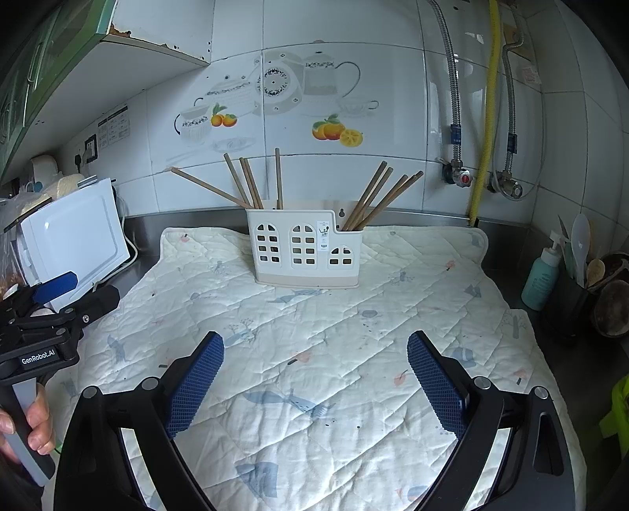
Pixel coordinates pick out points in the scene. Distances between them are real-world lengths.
Can you measure the spot at (188, 376) to the spot at (208, 403)? Tell me briefly.
Just about 0.212 m.
Is the spot at (490, 158) or the spot at (208, 403) the nearer one? Answer in a sentence.
The spot at (208, 403) sits closer.
I'd like to know the distance between the spot at (271, 423) and the spot at (490, 158). Tell me briefly.
Roughly 0.586 m.
Determine whether the spot at (326, 388) is located at a distance greater than 0.37 m from the camera. Yes or no?
No.
I'd like the distance from the camera to the spot at (351, 367). Answer in a sentence.
The camera is 0.277 m from the spot at (351, 367).
Please verify whether the lens is less than 0.1 m from the spot at (271, 423). Yes or no?
No.
